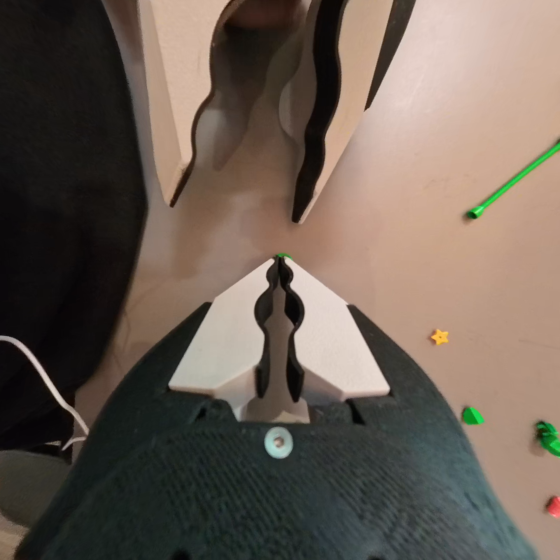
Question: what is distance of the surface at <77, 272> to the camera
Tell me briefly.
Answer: The camera sees the surface at <77, 272> at a depth of 15.0 cm.

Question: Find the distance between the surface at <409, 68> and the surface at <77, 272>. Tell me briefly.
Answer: The Euclidean distance from the surface at <409, 68> to the surface at <77, 272> measures 24.3 cm.

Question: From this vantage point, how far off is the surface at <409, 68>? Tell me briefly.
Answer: The surface at <409, 68> appears at a camera distance of 14.4 cm.

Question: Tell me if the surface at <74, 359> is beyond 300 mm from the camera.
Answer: No.

